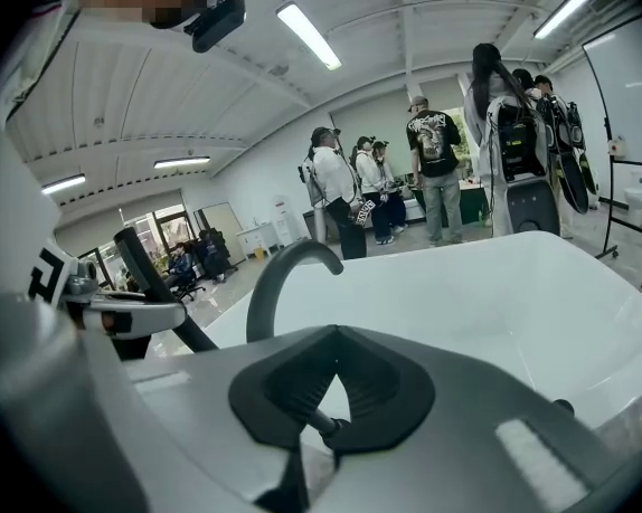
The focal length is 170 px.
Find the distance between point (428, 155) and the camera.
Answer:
about 4.3 ft
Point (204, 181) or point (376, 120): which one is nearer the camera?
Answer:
point (376, 120)
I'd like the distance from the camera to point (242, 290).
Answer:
about 8.4 ft
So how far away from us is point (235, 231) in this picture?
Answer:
about 14.8 ft
